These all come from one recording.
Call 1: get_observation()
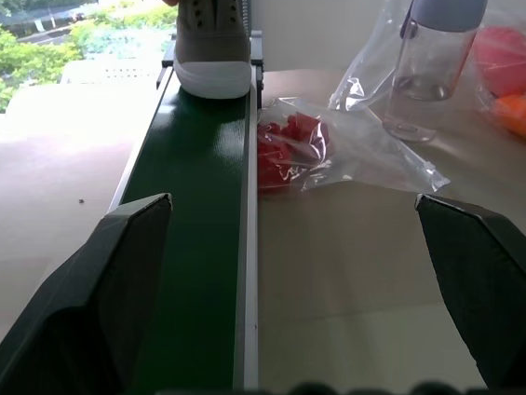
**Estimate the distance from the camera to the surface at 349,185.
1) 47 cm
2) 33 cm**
2) 33 cm

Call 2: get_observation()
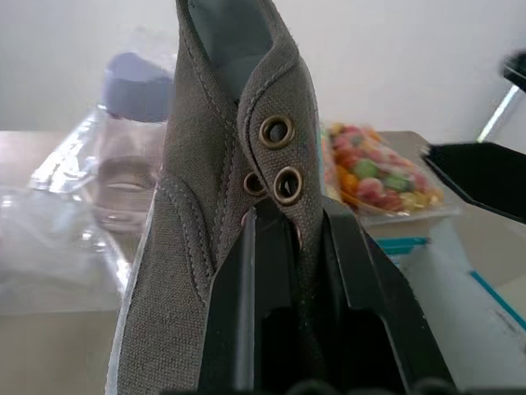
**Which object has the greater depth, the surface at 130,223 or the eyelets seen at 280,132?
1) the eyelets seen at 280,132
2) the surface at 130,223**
2) the surface at 130,223

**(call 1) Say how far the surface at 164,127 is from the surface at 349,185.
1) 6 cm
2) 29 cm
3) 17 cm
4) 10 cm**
3) 17 cm

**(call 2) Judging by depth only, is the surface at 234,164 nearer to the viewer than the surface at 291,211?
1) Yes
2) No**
2) No

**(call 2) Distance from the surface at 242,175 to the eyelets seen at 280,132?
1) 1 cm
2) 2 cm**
2) 2 cm

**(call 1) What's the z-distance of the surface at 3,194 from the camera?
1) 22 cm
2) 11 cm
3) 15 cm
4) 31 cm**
4) 31 cm

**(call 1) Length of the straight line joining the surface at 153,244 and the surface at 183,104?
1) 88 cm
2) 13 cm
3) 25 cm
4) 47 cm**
3) 25 cm

